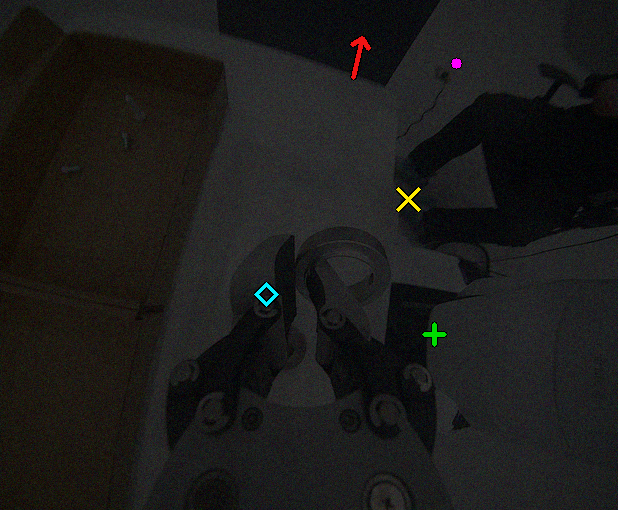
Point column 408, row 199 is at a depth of 43.0 inches.
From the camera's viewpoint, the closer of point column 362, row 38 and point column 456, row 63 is point column 362, row 38.
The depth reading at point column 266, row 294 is 3.8 inches.
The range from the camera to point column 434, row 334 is 14.8 inches.
